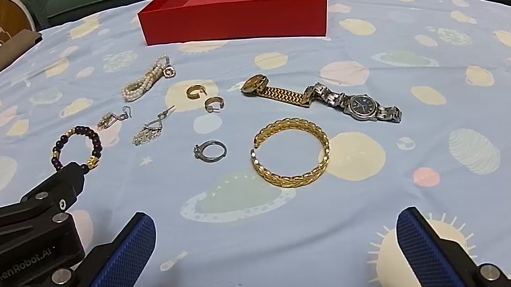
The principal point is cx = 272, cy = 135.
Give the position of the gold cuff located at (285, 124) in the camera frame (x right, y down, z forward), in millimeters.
(9, 0, 235)
